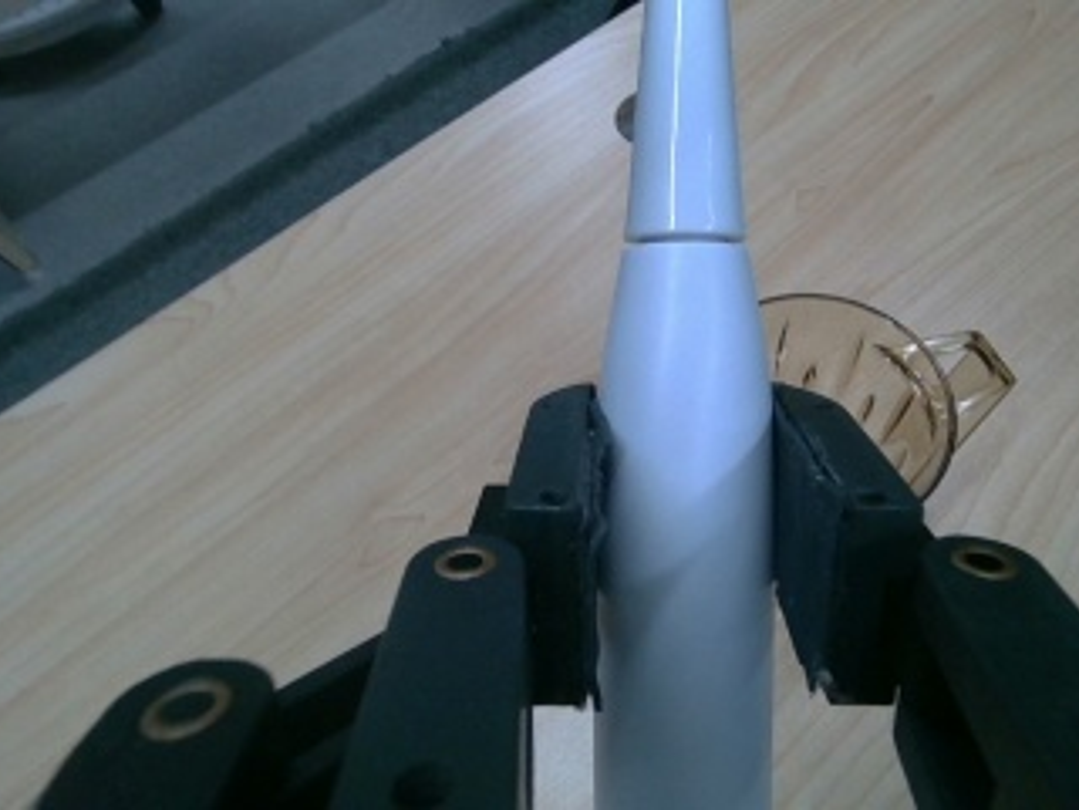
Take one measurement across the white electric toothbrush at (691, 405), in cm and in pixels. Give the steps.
Real size ≈ 2.1 cm
Edge pixels: (605, 405), (770, 405)
Apparent size = 770 − 605 = 165 px
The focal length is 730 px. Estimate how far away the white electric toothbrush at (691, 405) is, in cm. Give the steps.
Depth = focal length × real size ÷ apparent size = 730 × 2.1 ÷ 165 = 9.3 cm
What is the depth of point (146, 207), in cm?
124.6
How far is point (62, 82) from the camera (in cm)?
141.8
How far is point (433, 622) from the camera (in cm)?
6.3
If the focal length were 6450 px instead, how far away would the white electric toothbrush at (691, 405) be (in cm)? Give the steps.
Depth = focal length × real size ÷ apparent size = 6450 × 2.1 ÷ 165 = 82.1 cm
